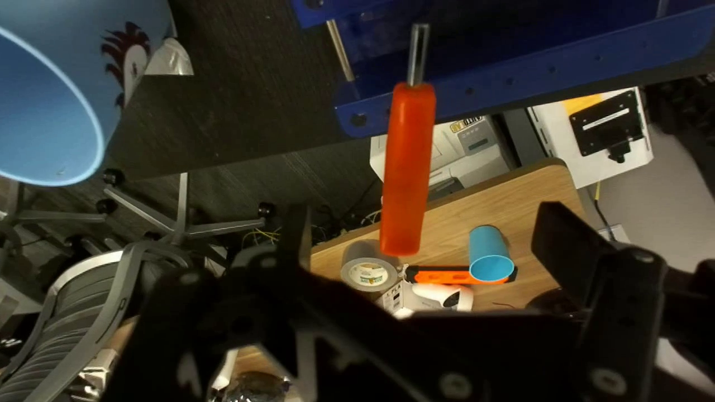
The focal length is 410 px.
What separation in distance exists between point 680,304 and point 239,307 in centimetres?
12.0

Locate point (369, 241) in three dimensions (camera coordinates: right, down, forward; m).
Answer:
(0.020, 0.072, 0.764)

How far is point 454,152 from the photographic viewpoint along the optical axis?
107.7 centimetres

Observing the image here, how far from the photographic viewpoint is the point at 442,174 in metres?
1.135

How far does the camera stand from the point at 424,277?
779 mm

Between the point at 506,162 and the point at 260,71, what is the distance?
0.783 meters

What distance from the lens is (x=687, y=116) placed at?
82.9cm

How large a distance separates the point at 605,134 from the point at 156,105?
843mm

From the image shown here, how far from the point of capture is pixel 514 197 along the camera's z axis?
26.16 inches

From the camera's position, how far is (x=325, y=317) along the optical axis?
8.5 centimetres

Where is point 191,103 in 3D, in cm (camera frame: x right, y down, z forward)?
(-14.6, -8.7, 35.8)

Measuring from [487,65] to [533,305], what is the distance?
2.424 feet

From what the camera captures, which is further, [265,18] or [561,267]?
[265,18]

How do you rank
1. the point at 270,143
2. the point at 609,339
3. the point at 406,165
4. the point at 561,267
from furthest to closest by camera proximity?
the point at 270,143
the point at 406,165
the point at 561,267
the point at 609,339

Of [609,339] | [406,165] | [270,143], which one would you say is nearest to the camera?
[609,339]

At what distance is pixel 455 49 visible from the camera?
249 millimetres

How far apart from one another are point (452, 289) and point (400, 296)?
10.5 cm

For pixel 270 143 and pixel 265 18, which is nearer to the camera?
pixel 265 18

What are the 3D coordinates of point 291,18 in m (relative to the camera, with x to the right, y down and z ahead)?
(-0.049, -0.136, 0.302)

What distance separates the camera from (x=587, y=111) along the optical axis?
820 millimetres

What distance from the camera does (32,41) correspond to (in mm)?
179

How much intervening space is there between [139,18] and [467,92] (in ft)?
0.695

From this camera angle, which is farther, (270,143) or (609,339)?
(270,143)
